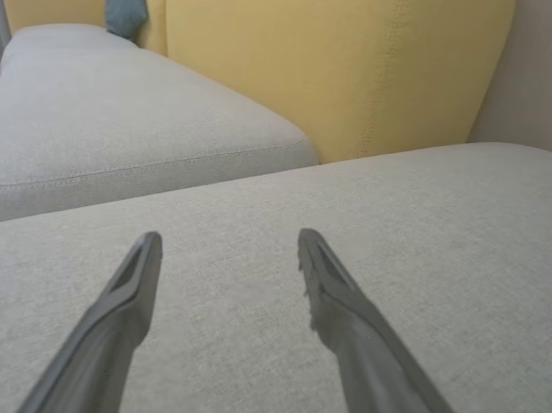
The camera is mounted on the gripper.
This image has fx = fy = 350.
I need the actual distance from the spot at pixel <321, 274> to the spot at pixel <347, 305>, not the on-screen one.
11 mm

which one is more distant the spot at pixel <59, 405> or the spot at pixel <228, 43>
the spot at pixel <228, 43>

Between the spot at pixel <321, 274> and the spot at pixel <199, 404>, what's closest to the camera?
the spot at pixel <321, 274>

